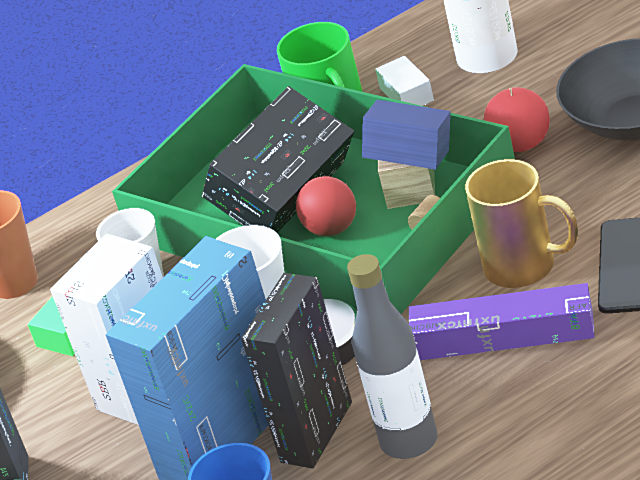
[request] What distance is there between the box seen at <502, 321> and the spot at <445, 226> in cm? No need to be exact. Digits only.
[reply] 17
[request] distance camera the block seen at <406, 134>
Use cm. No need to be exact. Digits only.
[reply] 242
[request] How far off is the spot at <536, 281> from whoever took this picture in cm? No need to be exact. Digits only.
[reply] 233
